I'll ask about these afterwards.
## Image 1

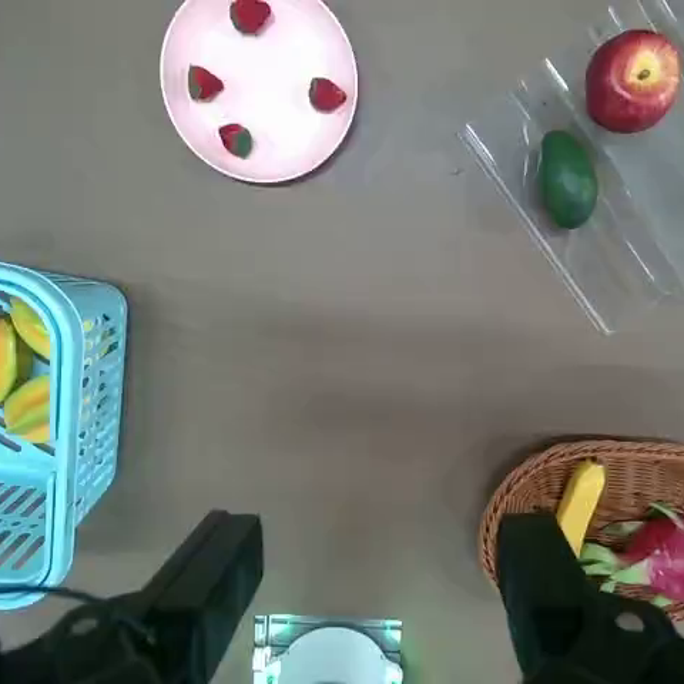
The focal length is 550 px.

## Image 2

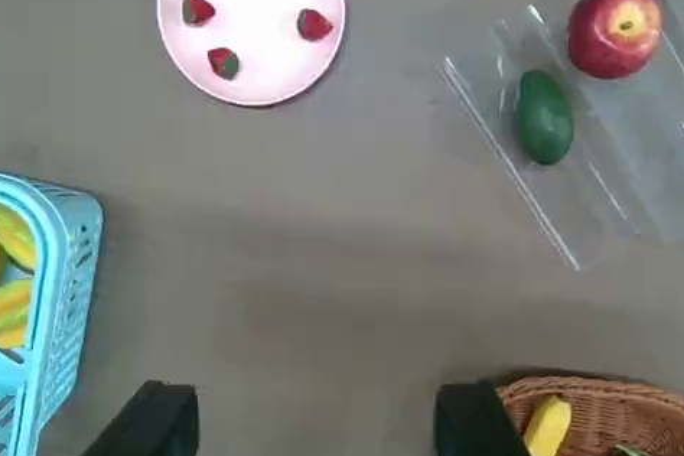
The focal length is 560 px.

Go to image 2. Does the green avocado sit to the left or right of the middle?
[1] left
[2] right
2

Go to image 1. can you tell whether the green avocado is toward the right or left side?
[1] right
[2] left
1

